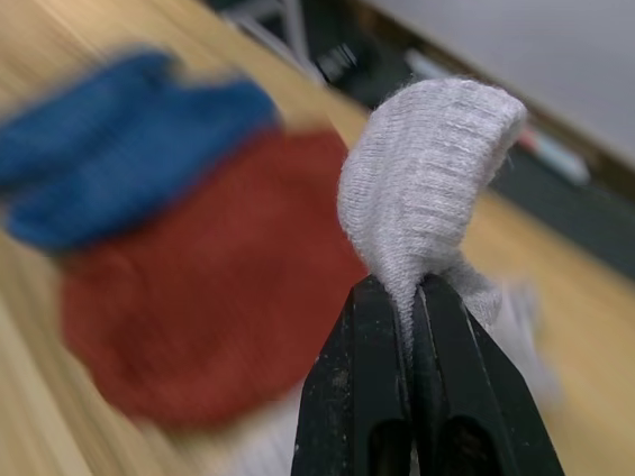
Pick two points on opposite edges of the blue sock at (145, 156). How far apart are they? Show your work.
True span ≈ 16.2 cm
Opposite edges: (33, 244), (245, 80)
Apparent span = √((245 - 33)² + (244 - 80)²) = 268 px
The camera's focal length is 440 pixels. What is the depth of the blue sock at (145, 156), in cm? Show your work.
Depth = focal length × true span / apparent span = 440 × 16.2 / 268 = 26.6 cm
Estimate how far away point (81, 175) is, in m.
0.262
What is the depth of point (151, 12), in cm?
39.1
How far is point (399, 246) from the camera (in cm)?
8.6
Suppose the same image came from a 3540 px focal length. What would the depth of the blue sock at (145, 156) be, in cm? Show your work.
Depth = focal length × true span / apparent span = 3540 × 16.2 / 268 = 214.0 cm
